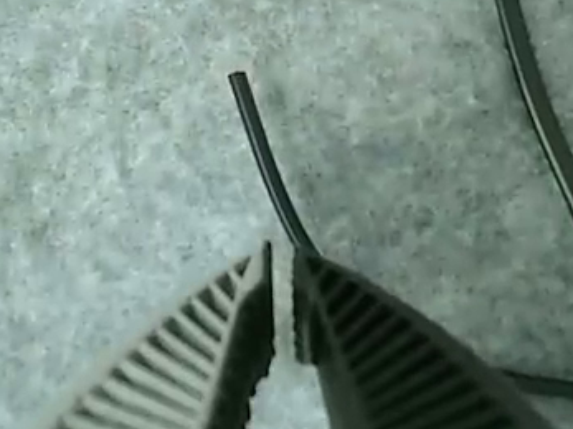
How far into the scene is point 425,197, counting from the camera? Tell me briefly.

Around 14.4 cm.

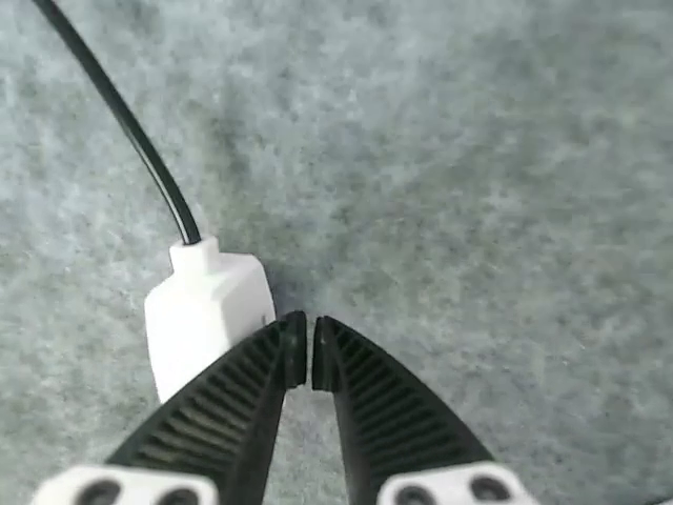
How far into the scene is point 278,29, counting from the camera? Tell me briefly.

Around 11.6 cm.

